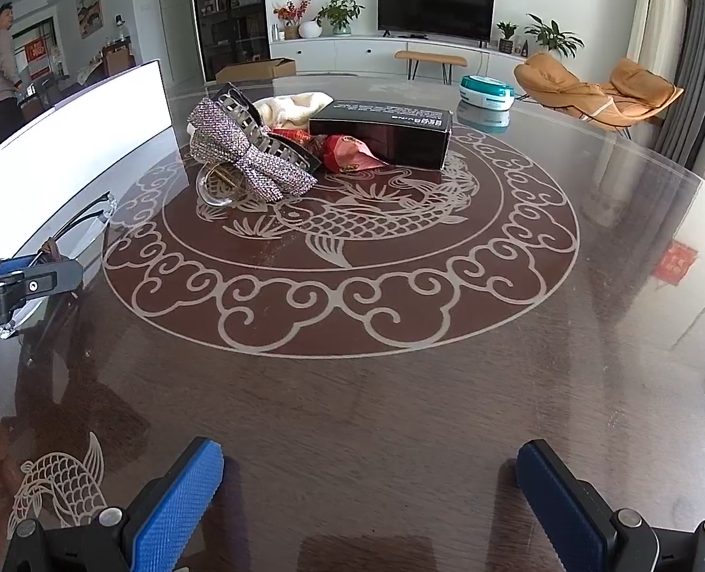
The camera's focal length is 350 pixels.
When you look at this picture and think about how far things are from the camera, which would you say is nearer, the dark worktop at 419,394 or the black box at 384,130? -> The dark worktop
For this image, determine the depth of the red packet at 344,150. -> 22 cm
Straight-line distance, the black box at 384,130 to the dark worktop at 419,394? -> 19 cm
